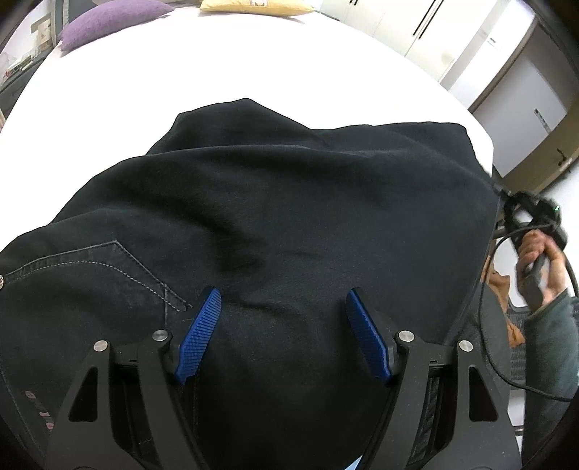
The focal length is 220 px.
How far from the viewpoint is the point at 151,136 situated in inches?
8.06

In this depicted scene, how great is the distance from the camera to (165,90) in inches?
9.62

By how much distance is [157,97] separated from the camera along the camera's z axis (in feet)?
0.77

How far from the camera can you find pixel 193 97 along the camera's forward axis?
25.0 cm
